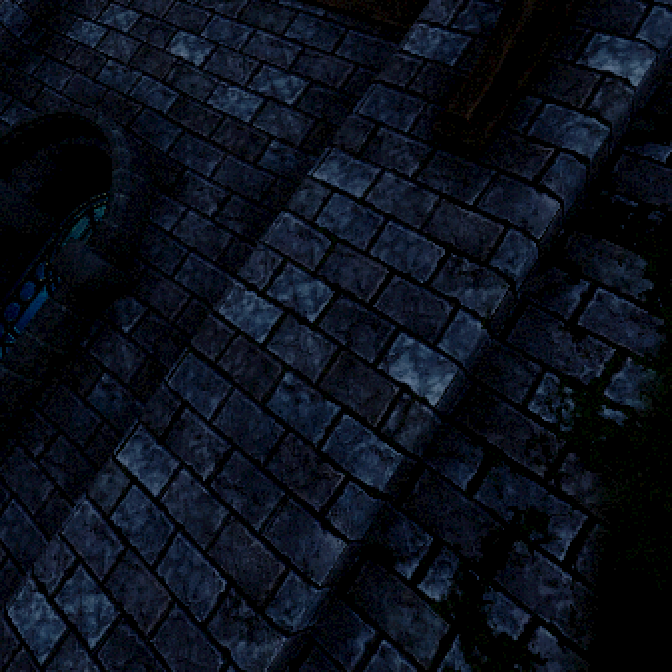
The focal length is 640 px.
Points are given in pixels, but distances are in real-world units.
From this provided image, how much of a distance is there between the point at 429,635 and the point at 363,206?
162 centimetres

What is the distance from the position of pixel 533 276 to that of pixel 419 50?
1.14m

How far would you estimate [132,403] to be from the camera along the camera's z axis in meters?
3.13

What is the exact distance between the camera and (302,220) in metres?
2.78

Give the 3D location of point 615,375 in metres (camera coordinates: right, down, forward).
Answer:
(1.02, 0.12, 2.55)

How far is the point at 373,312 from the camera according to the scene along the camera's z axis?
258 centimetres

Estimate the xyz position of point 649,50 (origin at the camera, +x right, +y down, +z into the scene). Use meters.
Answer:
(1.24, -1.15, 2.53)

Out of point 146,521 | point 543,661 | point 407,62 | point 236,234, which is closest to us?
point 543,661

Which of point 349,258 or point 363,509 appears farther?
point 349,258

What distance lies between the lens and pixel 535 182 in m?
2.51

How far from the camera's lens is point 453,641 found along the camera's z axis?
250 cm

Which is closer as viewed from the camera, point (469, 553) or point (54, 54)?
point (469, 553)

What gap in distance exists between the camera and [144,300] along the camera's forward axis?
328 centimetres

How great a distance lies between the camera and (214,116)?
3469mm

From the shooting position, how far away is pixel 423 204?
2.63m

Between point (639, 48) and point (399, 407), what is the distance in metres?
1.71

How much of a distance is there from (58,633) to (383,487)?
141cm

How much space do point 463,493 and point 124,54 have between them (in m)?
3.29

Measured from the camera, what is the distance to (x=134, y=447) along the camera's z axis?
2741mm

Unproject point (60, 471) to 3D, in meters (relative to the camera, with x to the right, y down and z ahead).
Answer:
(-1.36, 0.65, 3.16)

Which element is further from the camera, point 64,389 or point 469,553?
point 64,389

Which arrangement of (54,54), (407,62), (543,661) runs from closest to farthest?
(543,661) → (407,62) → (54,54)

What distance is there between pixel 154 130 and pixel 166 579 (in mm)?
2401
